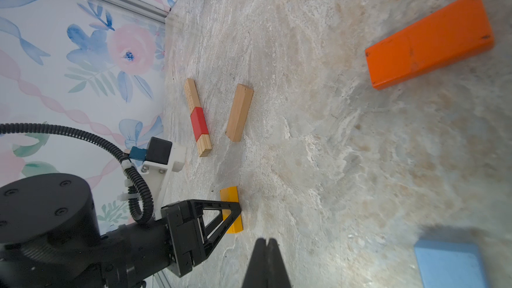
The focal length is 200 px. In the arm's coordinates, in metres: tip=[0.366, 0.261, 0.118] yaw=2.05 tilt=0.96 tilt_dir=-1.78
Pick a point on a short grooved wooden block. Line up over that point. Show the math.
Short grooved wooden block: at (244, 92)
Where the gripper would land: (363, 210)
Error right in the image ≈ -0.147 m
Error up in the image ≈ 0.123 m
Image right, in the arm's axes = (cos(yaw), sin(yaw)) = (cos(2.05), sin(2.05)) = (-0.461, 0.887)
Image up, in the arm's axes = (-sin(yaw), cos(yaw)) = (-0.887, -0.461)
Move = error right · image right + error up · image up = -0.147 · (-0.461, 0.887) + 0.123 · (-0.887, -0.461) = (-0.041, -0.187) m
Target = tip + move = (0.366, 0.261) + (-0.041, -0.187) = (0.325, 0.074) m
Length of the move = √((-0.041)² + (-0.187)²) = 0.191 m
Lined up before moving (within 0.02 m)? 0.191 ≥ 0.02, so no
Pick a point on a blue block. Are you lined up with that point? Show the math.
Blue block: at (449, 263)
Where the gripper would land: (363, 210)
Error right in the image ≈ 0.054 m
Error up in the image ≈ -0.016 m
Image right, in the arm's axes = (cos(yaw), sin(yaw)) = (cos(2.05), sin(2.05)) = (-0.461, 0.887)
Image up, in the arm's axes = (-sin(yaw), cos(yaw)) = (-0.887, -0.461)
Move = error right · image right + error up · image up = 0.054 · (-0.461, 0.887) + (-0.016) · (-0.887, -0.461) = (-0.011, 0.055) m
Target = tip + move = (0.366, 0.261) + (-0.011, 0.055) = (0.355, 0.316) m
Length of the move = √((-0.011)² + 0.055²) = 0.056 m
Lined up (within 0.02 m)? 0.056 ≥ 0.02, so no
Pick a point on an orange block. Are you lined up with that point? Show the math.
Orange block: at (451, 35)
Where the gripper would land: (363, 210)
Error right in the image ≈ 0.062 m
Error up in the image ≈ 0.109 m
Image right, in the arm's axes = (cos(yaw), sin(yaw)) = (cos(2.05), sin(2.05)) = (-0.461, 0.887)
Image up, in the arm's axes = (-sin(yaw), cos(yaw)) = (-0.887, -0.461)
Move = error right · image right + error up · image up = 0.062 · (-0.461, 0.887) + 0.109 · (-0.887, -0.461) = (-0.125, 0.005) m
Target = tip + move = (0.366, 0.261) + (-0.125, 0.005) = (0.241, 0.266) m
Length of the move = √((-0.125)² + 0.005²) = 0.125 m
Lined up (within 0.02 m)? 0.125 ≥ 0.02, so no
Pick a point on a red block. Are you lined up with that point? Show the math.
Red block: at (198, 118)
Where the gripper would land: (363, 210)
Error right in the image ≈ -0.296 m
Error up in the image ≈ 0.109 m
Image right, in the arm's axes = (cos(yaw), sin(yaw)) = (cos(2.05), sin(2.05)) = (-0.461, 0.887)
Image up, in the arm's axes = (-sin(yaw), cos(yaw)) = (-0.887, -0.461)
Move = error right · image right + error up · image up = -0.296 · (-0.461, 0.887) + 0.109 · (-0.887, -0.461) = (0.040, -0.313) m
Target = tip + move = (0.366, 0.261) + (0.040, -0.313) = (0.406, -0.052) m
Length of the move = √(0.040² + (-0.313)²) = 0.316 m
Lined up (within 0.02 m)? 0.316 ≥ 0.02, so no
